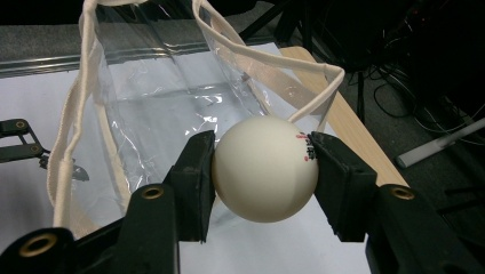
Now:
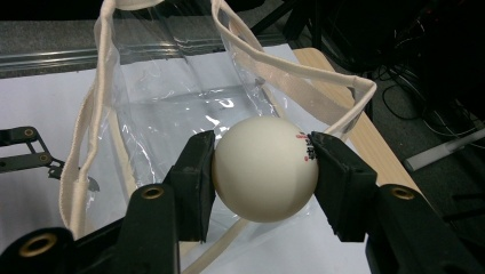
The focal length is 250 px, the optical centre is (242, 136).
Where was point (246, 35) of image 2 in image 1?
[228, 32]
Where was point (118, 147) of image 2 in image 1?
[108, 142]
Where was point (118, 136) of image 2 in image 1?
[107, 131]
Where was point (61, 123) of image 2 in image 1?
[52, 120]
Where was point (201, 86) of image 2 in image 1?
[189, 83]
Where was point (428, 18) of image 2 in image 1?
[415, 18]
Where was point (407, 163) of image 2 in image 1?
[400, 160]
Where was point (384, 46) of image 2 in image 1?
[374, 46]
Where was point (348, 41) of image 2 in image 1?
[338, 42]
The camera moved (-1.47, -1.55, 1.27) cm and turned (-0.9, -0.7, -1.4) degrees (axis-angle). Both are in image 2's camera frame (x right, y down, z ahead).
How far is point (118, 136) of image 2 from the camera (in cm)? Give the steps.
Match in image 1: (107, 131)
Lens distortion: small
Corrected for the turn = (107, 131) rotated by (0.9, 0.7, 1.4) degrees = (111, 124)
Shift in y = 124 - 136 = -12 px
Pixels from centre = 124 - 136 = -12 px
Depth = (focal length * move down - pixels from centre * move ahead) / shift = (250 * (-1.55) - (-12) * 1.27) / (-12) = (-387.5 - (-15.24)) / (-12) = -372.26 / (-12) = 31.0 cm
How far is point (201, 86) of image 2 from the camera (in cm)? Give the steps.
Match in image 1: (189, 83)
Lens distortion: small
Corrected for the turn = (189, 83) rotated by (0.9, 0.7, 1.4) degrees = (193, 78)
Shift in x = 193 - 201 = -8 px, too small to triangulate
Depth ≈ 39.3 cm
